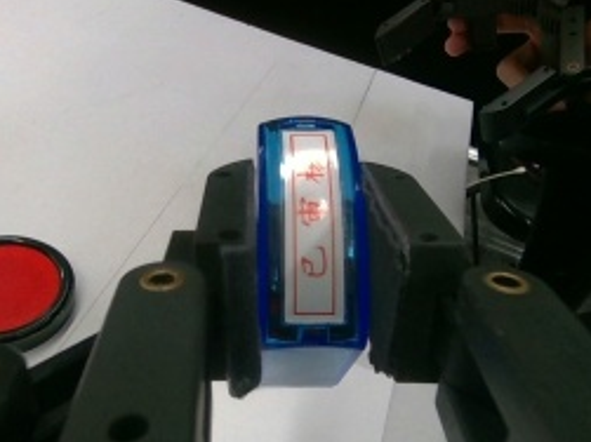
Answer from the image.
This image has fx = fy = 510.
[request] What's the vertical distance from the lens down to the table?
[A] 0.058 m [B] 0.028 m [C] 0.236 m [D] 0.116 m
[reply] C
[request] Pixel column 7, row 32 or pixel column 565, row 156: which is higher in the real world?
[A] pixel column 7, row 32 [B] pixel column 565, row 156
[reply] B
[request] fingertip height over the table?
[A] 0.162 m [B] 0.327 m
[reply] A
